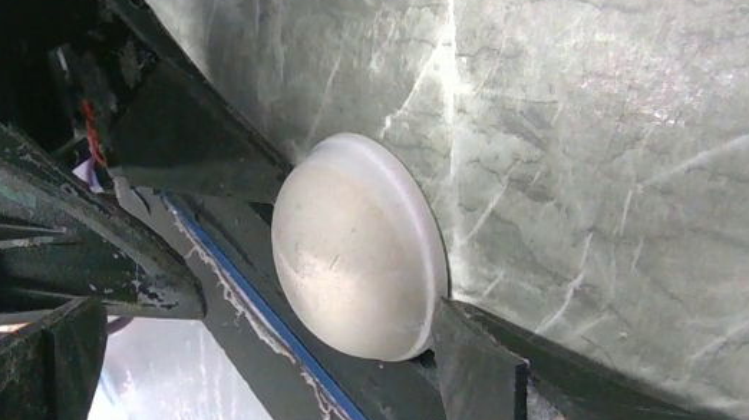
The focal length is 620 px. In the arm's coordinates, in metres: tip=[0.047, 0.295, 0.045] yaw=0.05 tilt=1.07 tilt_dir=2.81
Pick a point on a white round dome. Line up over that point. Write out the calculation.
White round dome: at (360, 263)
Going straight down, the gripper lands at: (341, 292)
Error right in the picture ≈ 0.003 m
Error up in the picture ≈ 0.010 m
Picture right, in the arm's axes = (cos(yaw), sin(yaw)) = (cos(0.05), sin(0.05)) = (0.999, 0.050)
Picture up, in the arm's axes = (-sin(yaw), cos(yaw)) = (-0.050, 0.999)
Move = error right × picture right + error up × picture up = 0.003 × (0.999, 0.050) + 0.010 × (-0.050, 0.999) = (0.002, 0.010) m
New position = tip + move = (0.047, 0.295) + (0.002, 0.010) = (0.049, 0.305) m
Distance to move = √(0.002² + 0.010²) = 0.010 m
Lined up before the move (within 0.02 m)? 0.010 < 0.02, so yes
